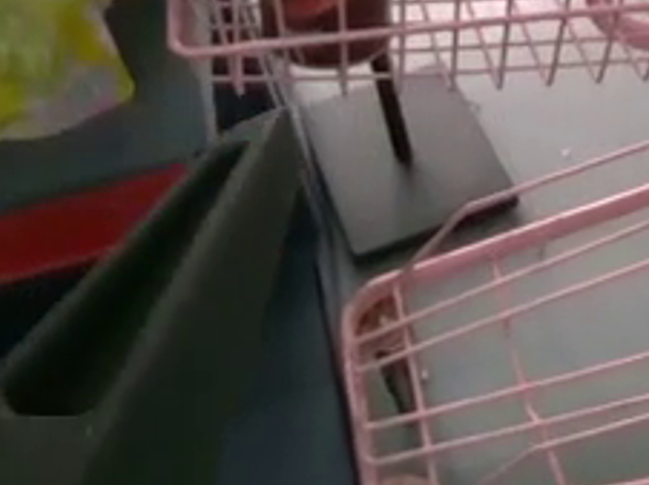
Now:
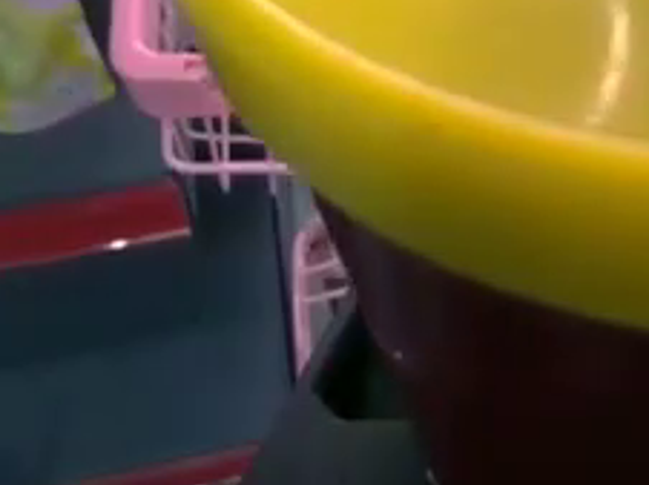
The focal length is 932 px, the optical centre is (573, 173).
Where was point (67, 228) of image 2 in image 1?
[76, 228]
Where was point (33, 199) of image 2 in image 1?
[51, 193]
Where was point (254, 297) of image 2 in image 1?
[304, 373]
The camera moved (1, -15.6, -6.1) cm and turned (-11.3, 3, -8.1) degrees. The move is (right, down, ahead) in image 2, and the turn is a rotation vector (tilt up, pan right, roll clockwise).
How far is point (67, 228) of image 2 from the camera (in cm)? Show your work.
In image 1: (76, 228)
Lens distortion: small
Corrected for the turn = (76, 228) rotated by (11.3, -3, 8.1) degrees = (13, -35)
Parallax in y = -35 - 228 = -263 px
Pixels from centre = -35 - 173 = -208 px
Depth = (focal length * move down - pixels from centre * move ahead) / parallax = (932 * (-15.6) - (-208) * (-6.1)) / (-263) = (-14539.2 - 1268.8) / (-263) = -15808 / (-263) = 60.1 cm
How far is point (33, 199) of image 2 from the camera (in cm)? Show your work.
In image 1: (51, 193)
Lens distortion: small
Corrected for the turn = (51, 193) rotated by (11.3, -3, 8.1) degrees = (-13, -77)
Parallax in y = -77 - 199 = -276 px
Pixels from centre = -77 - 173 = -250 px
Depth = (focal length * move down - pixels from centre * move ahead) / parallax = (932 * (-15.6) - (-250) * (-6.1)) / (-276) = (-14539.2 - 1525) / (-276) = -16064.2 / (-276) = 58.2 cm
